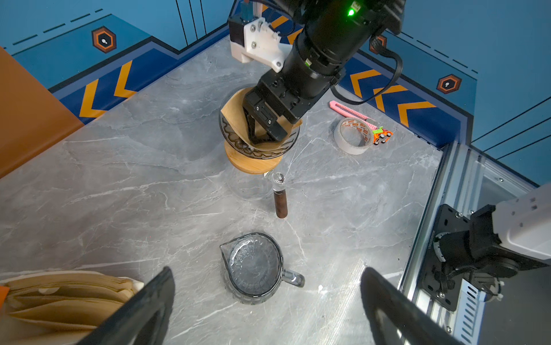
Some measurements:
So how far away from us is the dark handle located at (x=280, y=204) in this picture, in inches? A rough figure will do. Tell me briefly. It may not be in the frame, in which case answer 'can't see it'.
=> Looks like 13 inches.
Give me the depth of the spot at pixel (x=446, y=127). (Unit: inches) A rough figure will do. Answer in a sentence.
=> The camera is 21 inches from the spot at pixel (x=446, y=127).
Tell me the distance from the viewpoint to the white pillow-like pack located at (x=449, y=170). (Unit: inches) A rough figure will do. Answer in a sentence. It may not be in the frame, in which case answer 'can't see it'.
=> can't see it
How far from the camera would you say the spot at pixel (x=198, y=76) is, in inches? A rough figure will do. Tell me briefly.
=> Maybe 21 inches.
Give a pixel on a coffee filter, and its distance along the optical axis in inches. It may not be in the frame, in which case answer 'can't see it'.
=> (x=237, y=112), 11 inches
